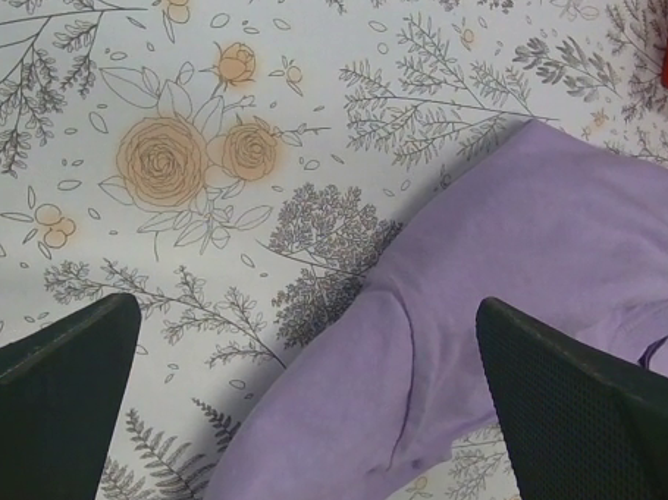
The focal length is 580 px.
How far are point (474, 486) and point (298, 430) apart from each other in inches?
6.95

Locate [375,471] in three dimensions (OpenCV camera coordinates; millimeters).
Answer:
(20, 111, 292)

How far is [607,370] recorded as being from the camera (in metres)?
0.10

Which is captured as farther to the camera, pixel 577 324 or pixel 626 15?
pixel 626 15

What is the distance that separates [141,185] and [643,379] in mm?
201

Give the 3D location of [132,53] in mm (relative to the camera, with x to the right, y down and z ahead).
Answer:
(-83, -81, 231)

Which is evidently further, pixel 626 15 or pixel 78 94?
pixel 626 15

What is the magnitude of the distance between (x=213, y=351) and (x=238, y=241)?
2.05 inches

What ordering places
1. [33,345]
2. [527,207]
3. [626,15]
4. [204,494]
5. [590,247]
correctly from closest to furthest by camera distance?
[33,345] < [204,494] < [527,207] < [590,247] < [626,15]

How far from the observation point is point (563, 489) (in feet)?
0.34

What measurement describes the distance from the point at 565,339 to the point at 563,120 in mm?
302

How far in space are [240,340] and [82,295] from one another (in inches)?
2.95

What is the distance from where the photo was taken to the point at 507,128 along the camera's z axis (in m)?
0.35

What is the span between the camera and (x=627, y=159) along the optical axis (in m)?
0.38

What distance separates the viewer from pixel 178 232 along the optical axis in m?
0.25

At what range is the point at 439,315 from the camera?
0.880 ft

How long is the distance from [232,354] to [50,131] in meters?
0.12

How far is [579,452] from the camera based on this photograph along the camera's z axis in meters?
0.10

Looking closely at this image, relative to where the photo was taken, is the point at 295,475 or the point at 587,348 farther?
the point at 295,475

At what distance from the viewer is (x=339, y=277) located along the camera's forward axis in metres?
0.30

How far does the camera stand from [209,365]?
264 millimetres

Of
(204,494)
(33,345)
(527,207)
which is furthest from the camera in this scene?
(527,207)

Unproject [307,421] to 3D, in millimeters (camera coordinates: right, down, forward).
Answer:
(-12, 74, 250)
